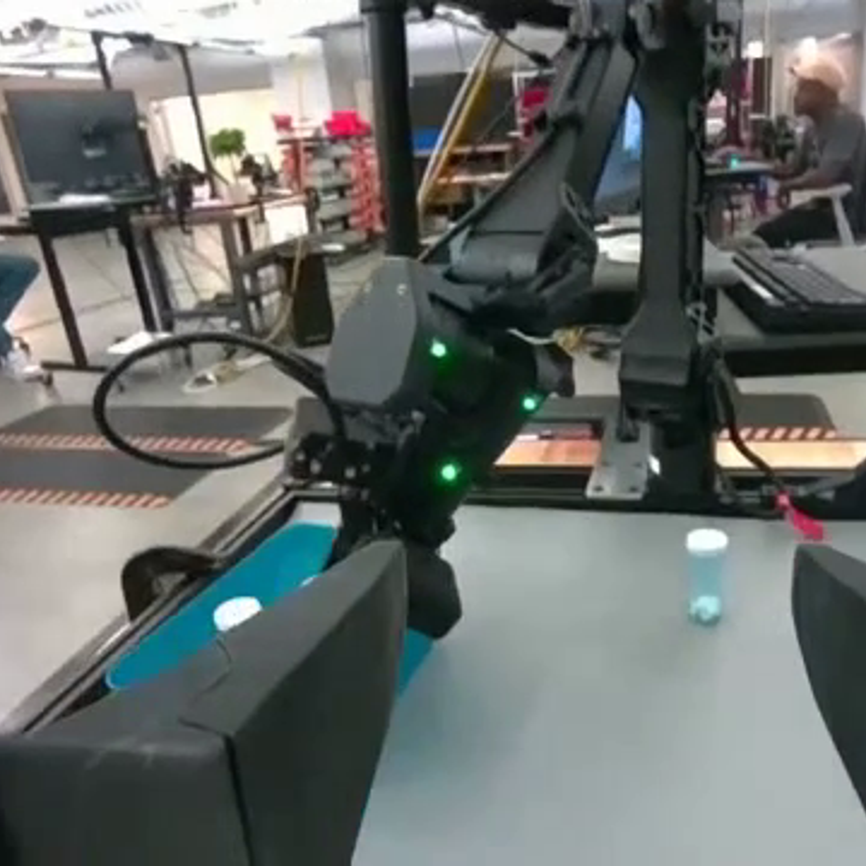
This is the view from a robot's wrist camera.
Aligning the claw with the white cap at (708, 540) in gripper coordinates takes 0.107 m to the right and 0.186 m down.
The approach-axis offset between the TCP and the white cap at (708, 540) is 0.374 m.
